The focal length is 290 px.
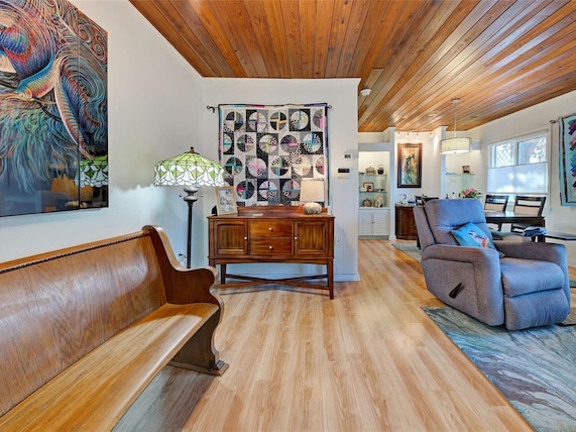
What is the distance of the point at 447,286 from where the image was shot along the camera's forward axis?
262 cm

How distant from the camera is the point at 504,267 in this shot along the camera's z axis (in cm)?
225

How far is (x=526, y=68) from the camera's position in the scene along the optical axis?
3.20 metres

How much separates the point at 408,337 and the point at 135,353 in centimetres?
184

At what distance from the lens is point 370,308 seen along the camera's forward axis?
277cm

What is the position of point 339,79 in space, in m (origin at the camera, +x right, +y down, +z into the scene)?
(0.62, -1.64, 3.48)

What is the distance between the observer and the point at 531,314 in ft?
7.10

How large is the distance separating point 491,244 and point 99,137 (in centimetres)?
328

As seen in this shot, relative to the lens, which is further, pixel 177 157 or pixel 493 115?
pixel 493 115

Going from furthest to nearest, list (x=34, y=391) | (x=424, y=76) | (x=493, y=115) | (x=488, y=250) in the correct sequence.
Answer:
1. (x=493, y=115)
2. (x=424, y=76)
3. (x=488, y=250)
4. (x=34, y=391)

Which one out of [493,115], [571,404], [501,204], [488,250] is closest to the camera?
[571,404]

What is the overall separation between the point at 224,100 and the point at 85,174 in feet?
7.35

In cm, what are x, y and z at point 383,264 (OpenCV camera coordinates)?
(148, 75, 442)

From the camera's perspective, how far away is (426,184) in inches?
269

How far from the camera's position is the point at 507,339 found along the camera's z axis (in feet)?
6.87

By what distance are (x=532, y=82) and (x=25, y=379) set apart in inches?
209

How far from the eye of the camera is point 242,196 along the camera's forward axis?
3527 mm

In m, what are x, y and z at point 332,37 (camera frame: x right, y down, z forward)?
(0.39, -1.56, 2.55)

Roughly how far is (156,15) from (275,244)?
2146 mm

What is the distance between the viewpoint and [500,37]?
2550mm

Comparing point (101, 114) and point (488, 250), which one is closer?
point (101, 114)

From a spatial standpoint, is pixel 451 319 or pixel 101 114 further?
pixel 451 319

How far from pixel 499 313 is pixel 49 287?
2.78 m
